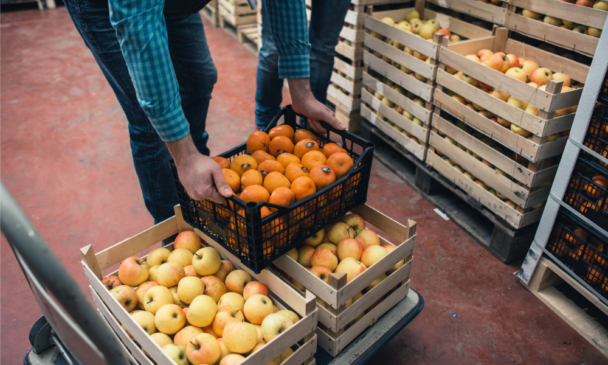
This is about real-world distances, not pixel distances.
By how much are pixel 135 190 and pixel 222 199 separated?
1809 millimetres

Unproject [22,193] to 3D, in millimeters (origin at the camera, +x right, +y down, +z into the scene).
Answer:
(-1888, 71, 2969)

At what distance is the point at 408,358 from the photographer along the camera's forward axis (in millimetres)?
1897

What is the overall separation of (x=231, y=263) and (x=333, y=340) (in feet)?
1.65

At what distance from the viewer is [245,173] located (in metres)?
1.61

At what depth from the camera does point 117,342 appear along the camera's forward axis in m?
0.70

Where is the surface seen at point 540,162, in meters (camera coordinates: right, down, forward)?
(1.14, -0.10, 2.14)

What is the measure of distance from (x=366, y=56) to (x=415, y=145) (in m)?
0.74

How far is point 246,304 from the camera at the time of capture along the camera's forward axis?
1494 mm

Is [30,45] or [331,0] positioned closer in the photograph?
[331,0]

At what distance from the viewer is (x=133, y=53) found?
4.32 feet

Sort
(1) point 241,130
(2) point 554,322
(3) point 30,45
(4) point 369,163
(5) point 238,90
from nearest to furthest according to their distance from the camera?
1. (4) point 369,163
2. (2) point 554,322
3. (1) point 241,130
4. (5) point 238,90
5. (3) point 30,45

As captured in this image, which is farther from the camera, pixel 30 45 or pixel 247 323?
pixel 30 45

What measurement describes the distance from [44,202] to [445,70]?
265 centimetres

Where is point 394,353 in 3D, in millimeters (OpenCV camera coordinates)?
(396, 743, 1926)

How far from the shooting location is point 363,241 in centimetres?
173

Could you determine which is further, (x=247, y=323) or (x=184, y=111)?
(x=184, y=111)

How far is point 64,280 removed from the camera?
60 cm

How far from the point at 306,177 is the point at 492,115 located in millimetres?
1370

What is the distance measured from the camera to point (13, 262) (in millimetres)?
2391

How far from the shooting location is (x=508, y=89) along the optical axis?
2.18m

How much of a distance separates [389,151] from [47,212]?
2.39m

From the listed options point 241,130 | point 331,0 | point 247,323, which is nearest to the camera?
point 247,323
